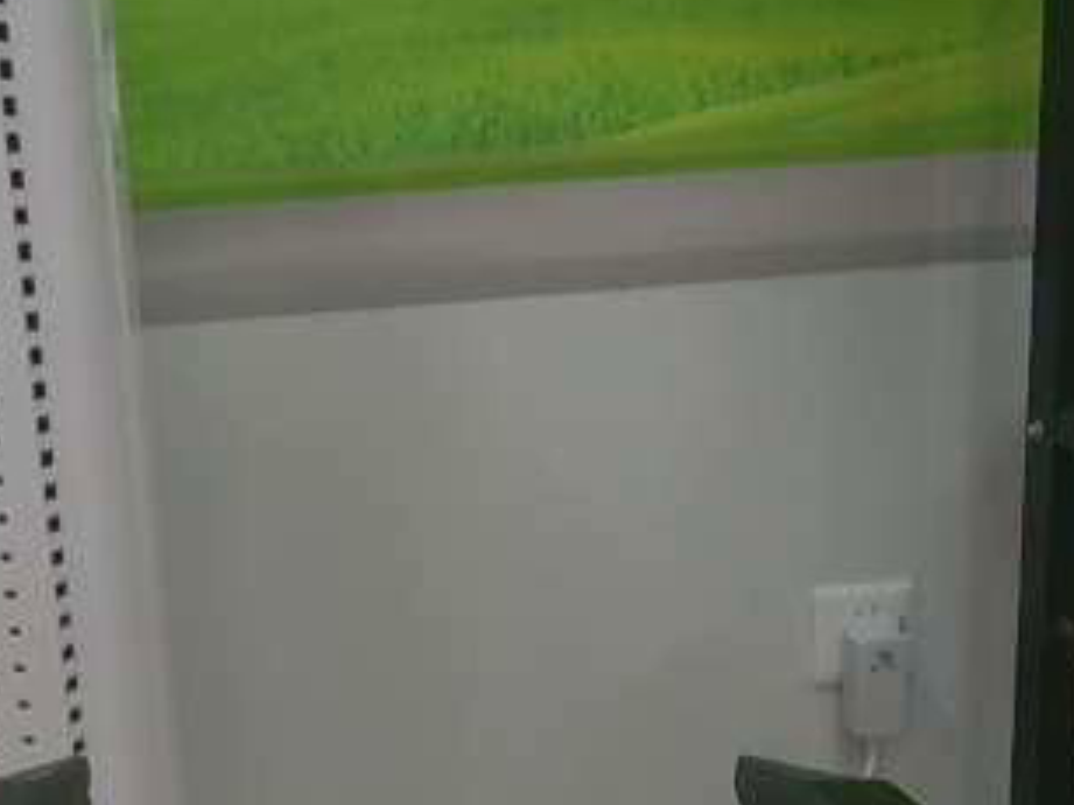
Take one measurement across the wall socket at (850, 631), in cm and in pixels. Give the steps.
Real size ≈ 8.0 cm
Opposite edges: (813, 631), (911, 631)
Size in the image = 911 − 813 = 98 px
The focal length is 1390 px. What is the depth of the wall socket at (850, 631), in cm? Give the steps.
Distance = focal length × real size ÷ size in the image = 1390 × 8.0 ÷ 98 = 113.5 cm
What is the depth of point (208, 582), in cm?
108.4
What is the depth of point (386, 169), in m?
1.03
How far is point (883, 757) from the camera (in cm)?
116.4
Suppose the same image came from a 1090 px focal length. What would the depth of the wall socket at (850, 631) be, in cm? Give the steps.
Distance = focal length × real size ÷ size in the image = 1090 × 8.0 ÷ 98 = 89.0 cm
